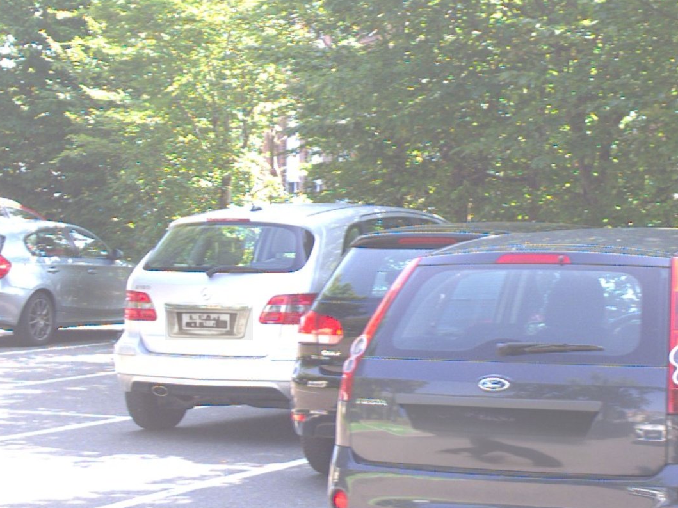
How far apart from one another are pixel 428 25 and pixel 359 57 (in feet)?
3.65

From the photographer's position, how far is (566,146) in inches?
662

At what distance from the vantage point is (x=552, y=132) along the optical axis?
1687 cm

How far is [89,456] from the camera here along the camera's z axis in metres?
14.1

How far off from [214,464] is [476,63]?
6129 mm

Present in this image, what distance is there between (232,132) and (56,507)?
1561 cm

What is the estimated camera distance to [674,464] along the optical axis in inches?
293

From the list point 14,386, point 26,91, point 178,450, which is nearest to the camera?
point 178,450

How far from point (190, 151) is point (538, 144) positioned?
9.42 metres

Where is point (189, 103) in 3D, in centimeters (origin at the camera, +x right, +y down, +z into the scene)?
(-181, -182, 2655)

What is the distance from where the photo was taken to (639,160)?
55.7 ft

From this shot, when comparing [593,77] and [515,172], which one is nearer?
[593,77]

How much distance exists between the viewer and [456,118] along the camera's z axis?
18.3 metres

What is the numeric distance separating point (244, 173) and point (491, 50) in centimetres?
465

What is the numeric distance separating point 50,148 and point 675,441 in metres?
28.8

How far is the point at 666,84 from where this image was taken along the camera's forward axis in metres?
15.3

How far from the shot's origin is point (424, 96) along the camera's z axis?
18.1 metres

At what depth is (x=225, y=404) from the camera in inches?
586

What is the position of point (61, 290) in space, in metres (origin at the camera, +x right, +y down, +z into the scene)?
(-3.19, 0.42, 25.25)

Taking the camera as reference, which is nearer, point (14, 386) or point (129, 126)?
point (14, 386)

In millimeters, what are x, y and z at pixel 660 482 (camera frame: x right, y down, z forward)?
(1082, 764, 7387)

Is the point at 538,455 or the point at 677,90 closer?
the point at 538,455

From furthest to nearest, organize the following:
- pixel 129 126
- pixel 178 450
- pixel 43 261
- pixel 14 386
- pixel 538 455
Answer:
pixel 129 126, pixel 43 261, pixel 14 386, pixel 178 450, pixel 538 455
